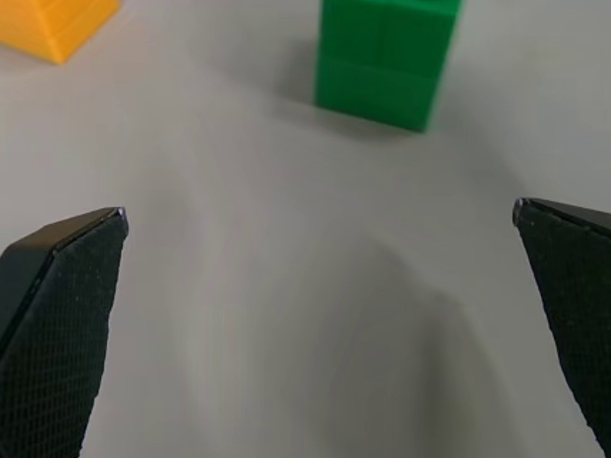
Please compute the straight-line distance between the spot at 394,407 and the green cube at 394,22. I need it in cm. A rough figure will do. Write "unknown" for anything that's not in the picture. The direct distance between the spot at 394,407 and the green cube at 394,22 works out to 9 cm.
